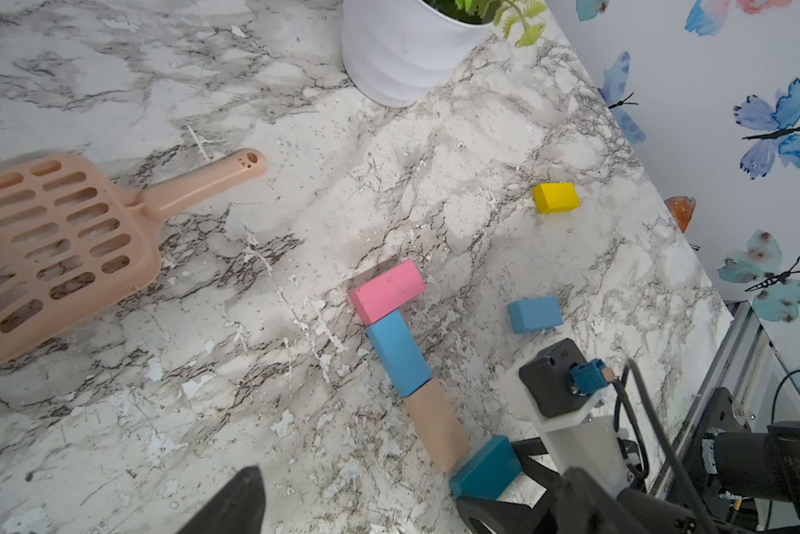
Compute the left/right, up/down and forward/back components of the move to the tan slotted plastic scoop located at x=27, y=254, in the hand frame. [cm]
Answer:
The hand-frame displacement from the fingertips to the tan slotted plastic scoop is 20.5 cm to the left, 0.5 cm up and 12.0 cm forward.
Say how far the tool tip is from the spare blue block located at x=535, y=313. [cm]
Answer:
The separation between the fingertips and the spare blue block located at x=535, y=313 measures 30.4 cm.
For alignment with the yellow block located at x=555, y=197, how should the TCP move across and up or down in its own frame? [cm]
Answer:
To center the yellow block located at x=555, y=197 on the tool axis, the gripper moves 17.5 cm to the right and 3.9 cm down.
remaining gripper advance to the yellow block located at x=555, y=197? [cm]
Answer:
The approach depth from the fingertips to the yellow block located at x=555, y=197 is about 36.9 cm.
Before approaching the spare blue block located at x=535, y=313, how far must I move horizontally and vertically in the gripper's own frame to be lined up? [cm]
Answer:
To line the gripper up with the spare blue block located at x=535, y=313 in its own frame, it should move 12.7 cm to the right and 11.5 cm down.
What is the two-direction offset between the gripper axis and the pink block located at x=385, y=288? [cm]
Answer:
The sideways and vertical offset from the gripper's axis to the pink block located at x=385, y=288 is 1.9 cm to the left and 6.0 cm down.
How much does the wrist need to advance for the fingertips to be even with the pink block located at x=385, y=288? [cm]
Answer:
For the fingertips to be even with the pink block located at x=385, y=288, the arm must advance 20.1 cm.
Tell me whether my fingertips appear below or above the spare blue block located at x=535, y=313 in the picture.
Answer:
The fingertips appear below the spare blue block located at x=535, y=313 in the picture.
